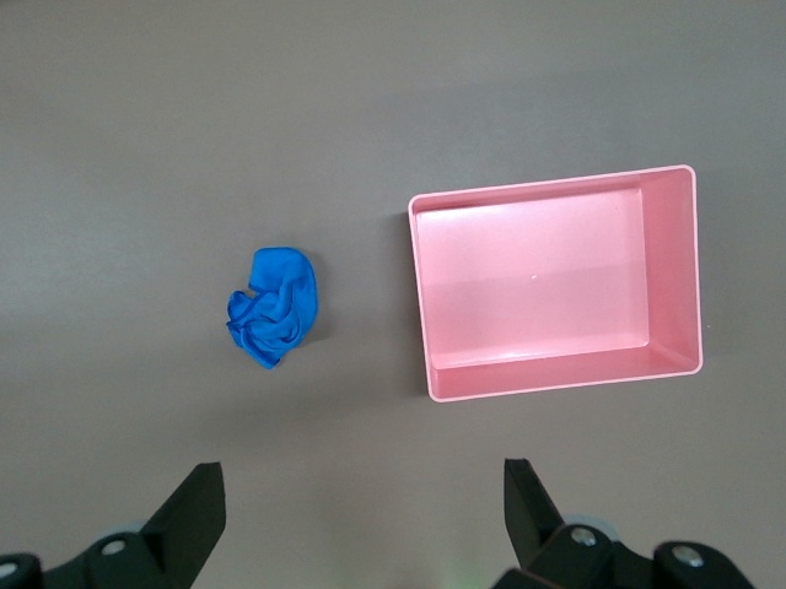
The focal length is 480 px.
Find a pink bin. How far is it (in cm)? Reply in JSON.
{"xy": [558, 282], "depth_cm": 63.2}
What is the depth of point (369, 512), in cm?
68.1
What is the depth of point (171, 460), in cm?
67.7
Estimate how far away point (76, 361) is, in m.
0.661
